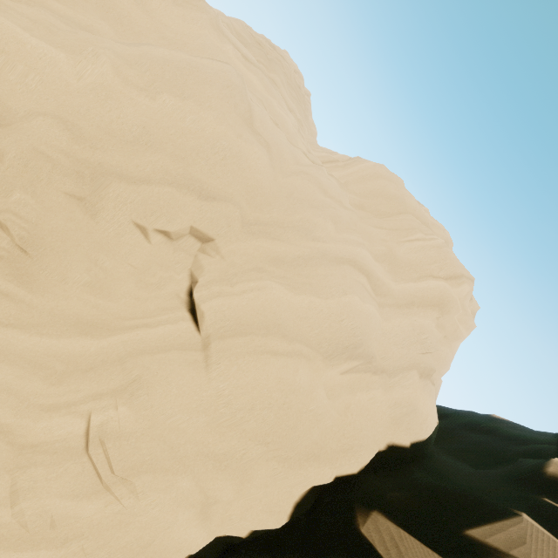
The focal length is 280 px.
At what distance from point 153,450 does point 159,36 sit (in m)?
10.3

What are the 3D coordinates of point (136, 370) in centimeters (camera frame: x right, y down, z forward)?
(-298, 193, 584)

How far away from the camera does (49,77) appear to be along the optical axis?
584 centimetres

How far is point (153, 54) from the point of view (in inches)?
255

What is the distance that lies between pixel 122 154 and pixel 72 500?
6.97 metres

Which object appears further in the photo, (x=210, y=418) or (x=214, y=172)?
(x=214, y=172)

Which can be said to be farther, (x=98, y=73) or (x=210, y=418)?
(x=98, y=73)

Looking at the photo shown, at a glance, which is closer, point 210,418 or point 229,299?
point 210,418

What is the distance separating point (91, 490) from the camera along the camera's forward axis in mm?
5219

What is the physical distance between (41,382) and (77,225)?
138 inches

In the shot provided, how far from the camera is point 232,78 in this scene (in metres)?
6.93

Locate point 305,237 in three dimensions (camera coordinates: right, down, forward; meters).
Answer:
(0.72, -1.13, 7.60)

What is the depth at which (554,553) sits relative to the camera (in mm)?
4250

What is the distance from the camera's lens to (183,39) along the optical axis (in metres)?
7.96

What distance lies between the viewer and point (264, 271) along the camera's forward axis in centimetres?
688

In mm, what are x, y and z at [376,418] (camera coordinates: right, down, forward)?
(2483, 3574, 7125)

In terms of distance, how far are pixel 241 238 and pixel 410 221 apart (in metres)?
6.11

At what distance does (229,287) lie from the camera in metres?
6.63

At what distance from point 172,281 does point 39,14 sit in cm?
638

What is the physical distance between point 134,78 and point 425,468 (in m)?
11.5

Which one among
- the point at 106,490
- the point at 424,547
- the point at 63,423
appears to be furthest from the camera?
the point at 63,423

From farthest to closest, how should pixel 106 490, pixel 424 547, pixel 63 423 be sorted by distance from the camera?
pixel 63 423 → pixel 106 490 → pixel 424 547

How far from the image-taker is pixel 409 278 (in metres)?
8.41
